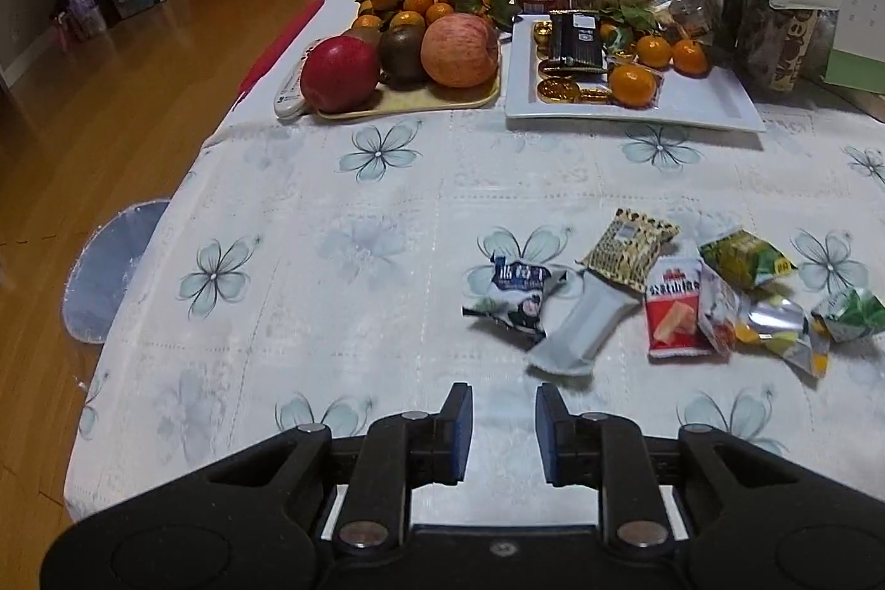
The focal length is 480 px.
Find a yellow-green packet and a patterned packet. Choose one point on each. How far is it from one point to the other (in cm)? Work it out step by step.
Yellow-green packet: pixel (744, 257), depth ≈ 29.5 cm
Patterned packet: pixel (630, 247), depth ≈ 30.7 cm
Difference across the image ≈ 8.0 cm
Depth difference = 30.7 - 29.5 = 1.2 cm
Distance = √(difference across the image² + depth difference²) = √(8.0² + 1.2²) = 8.1 cm
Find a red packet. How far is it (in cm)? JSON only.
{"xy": [675, 306], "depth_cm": 29.4}
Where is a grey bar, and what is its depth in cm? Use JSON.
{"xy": [579, 330], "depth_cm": 27.8}
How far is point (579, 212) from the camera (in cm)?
35.6
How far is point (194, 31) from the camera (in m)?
1.487
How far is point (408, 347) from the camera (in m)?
0.299
